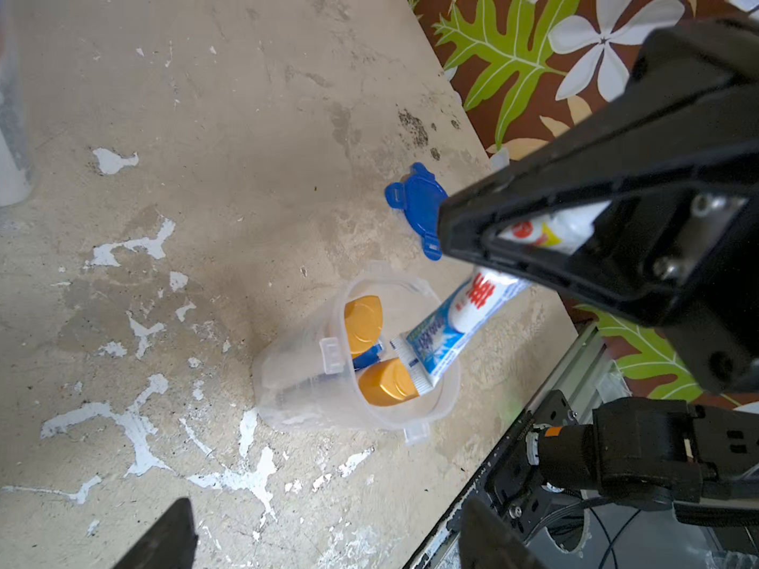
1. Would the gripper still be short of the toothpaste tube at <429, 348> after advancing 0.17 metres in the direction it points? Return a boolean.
False
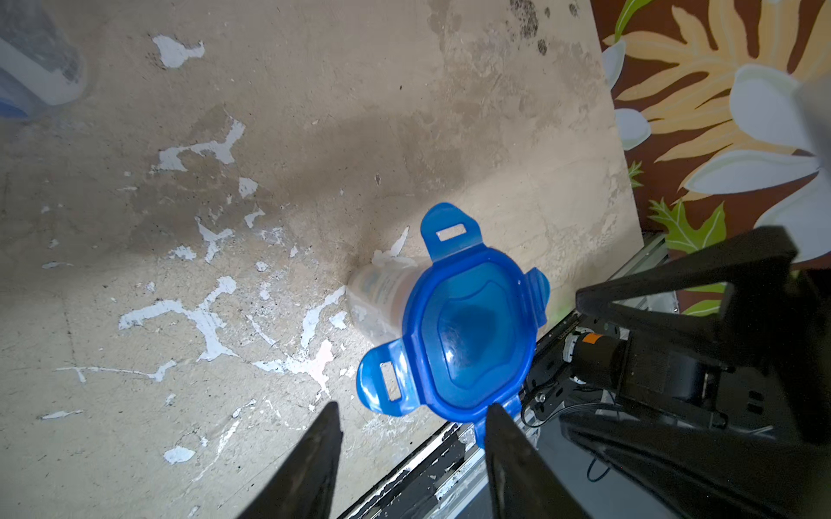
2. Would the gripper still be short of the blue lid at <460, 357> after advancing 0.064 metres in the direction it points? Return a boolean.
False
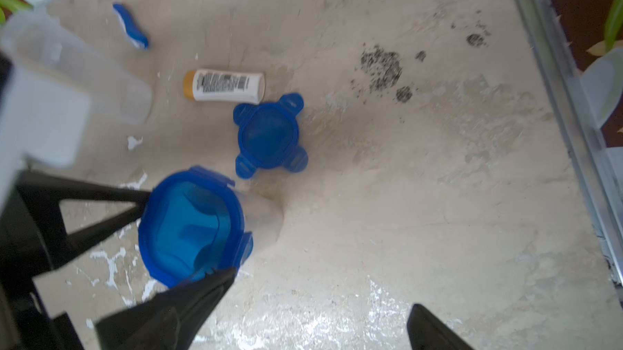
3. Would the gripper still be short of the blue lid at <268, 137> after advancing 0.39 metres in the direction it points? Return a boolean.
False
